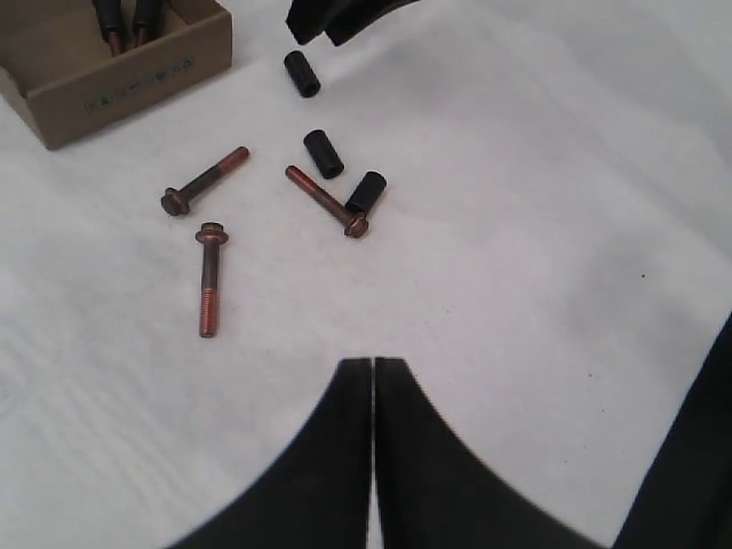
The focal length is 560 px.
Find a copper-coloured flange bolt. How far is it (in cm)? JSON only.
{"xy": [176, 200], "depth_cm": 37.6}
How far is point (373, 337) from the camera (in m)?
0.376
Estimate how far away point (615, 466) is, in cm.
36.9
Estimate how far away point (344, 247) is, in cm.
40.3
